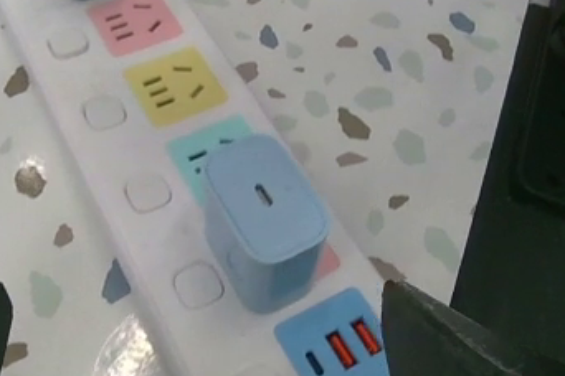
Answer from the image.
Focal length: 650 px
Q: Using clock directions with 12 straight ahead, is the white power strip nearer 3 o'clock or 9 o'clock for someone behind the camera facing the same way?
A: 9 o'clock
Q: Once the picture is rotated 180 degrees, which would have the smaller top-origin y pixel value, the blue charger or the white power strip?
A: the blue charger
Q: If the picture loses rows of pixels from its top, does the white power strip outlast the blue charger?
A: no
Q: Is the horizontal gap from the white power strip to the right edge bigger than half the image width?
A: yes
